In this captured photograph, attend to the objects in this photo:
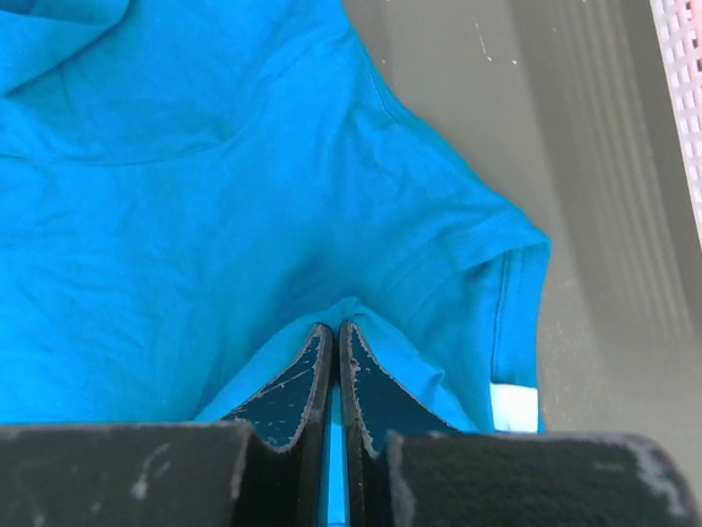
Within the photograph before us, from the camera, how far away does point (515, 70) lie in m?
0.229

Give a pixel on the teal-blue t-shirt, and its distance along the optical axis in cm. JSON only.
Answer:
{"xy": [143, 217], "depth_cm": 23.3}

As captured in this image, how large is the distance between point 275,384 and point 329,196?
146 millimetres

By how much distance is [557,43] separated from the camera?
22.8cm

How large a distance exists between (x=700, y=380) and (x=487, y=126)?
17.3cm

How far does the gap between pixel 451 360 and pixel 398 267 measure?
5.3 centimetres

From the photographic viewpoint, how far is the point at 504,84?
9.06 inches

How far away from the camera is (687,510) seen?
31mm

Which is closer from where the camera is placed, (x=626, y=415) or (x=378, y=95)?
(x=378, y=95)

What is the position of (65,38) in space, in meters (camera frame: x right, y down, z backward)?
(-0.126, -0.099, -0.209)

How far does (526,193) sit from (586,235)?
3.7 cm

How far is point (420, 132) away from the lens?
220mm

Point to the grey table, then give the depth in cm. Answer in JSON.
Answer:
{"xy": [569, 155], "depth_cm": 23.4}

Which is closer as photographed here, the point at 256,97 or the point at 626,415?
the point at 256,97

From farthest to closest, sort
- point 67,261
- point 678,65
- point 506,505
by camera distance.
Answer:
point 67,261 → point 678,65 → point 506,505

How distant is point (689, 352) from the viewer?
0.803 ft

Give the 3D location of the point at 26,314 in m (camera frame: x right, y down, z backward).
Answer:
(-0.164, 0.026, -0.239)

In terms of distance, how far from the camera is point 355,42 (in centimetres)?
20.3

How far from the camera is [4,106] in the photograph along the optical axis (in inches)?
8.68
